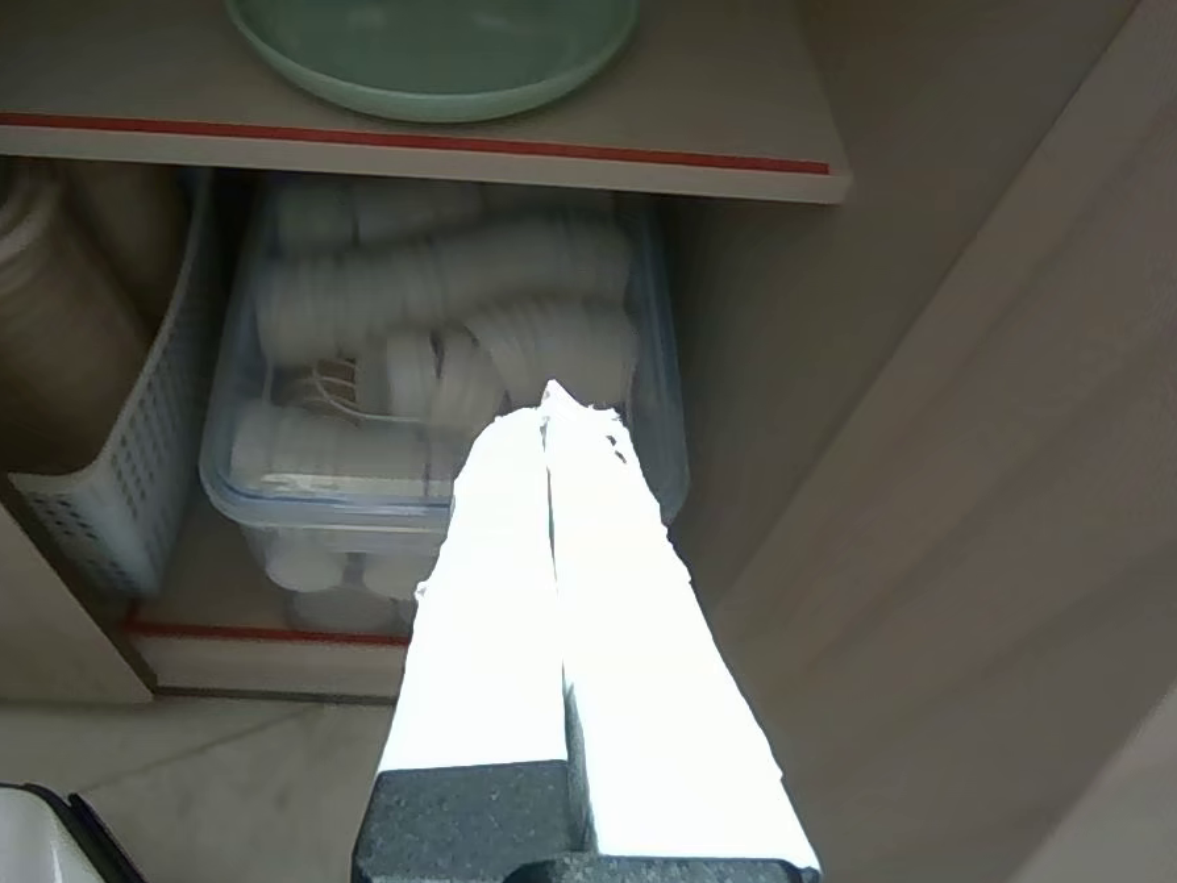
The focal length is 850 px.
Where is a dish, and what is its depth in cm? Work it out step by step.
Location: (435, 53)
Endpoints: (265, 62), (611, 62)
Apparent size = 611 − 265 = 346 px
Actual size ≈ 15.7 cm
Distance from the camera = focal length × actual size ÷ apparent size = 850 × 15.7 ÷ 346 = 38.6 cm
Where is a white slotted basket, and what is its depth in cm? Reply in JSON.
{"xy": [124, 436], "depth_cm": 57.0}
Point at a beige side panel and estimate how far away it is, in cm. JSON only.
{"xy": [1013, 527], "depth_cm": 25.8}
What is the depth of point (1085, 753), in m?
0.23
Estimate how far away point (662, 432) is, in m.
0.54
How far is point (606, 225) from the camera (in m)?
0.65
